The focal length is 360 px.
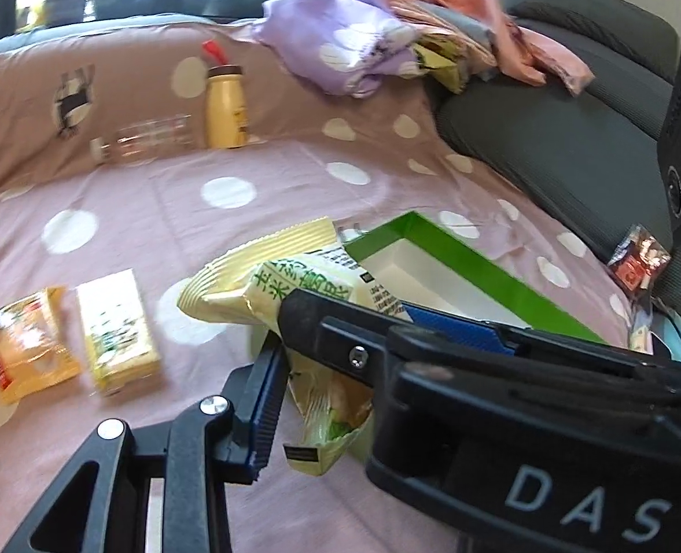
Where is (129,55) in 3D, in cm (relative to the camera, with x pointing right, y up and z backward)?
(-31.6, 31.8, -37.8)

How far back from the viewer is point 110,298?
240 mm

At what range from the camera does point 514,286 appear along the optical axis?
0.952ft

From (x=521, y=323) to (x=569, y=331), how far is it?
0.048 m

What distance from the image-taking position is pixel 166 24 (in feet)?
1.386

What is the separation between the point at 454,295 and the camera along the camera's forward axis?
34.0cm

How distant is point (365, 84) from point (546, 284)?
1.537ft

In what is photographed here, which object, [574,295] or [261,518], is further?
[574,295]

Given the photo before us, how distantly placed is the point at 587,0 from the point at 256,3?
1.123 meters

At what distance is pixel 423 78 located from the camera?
0.731 meters

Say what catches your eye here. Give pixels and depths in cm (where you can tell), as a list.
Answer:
- clear bottle [144,143]
- small red packet [636,259]: 48.5 cm
- yellow bottle [225,105]: 47.4 cm
- pale yellow packet [117,334]: 21.8 cm
- grey sofa [567,143]: 61.3 cm
- orange-yellow packet [31,343]

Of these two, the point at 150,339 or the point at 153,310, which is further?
the point at 153,310

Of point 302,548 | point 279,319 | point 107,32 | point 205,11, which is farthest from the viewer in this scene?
point 205,11

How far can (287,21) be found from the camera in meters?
0.491

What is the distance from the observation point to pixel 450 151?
0.738m

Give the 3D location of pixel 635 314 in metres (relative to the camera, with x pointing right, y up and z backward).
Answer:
(0.537, -0.083, -0.481)

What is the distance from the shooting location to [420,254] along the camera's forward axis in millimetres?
349

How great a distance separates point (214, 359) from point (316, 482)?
0.114 m
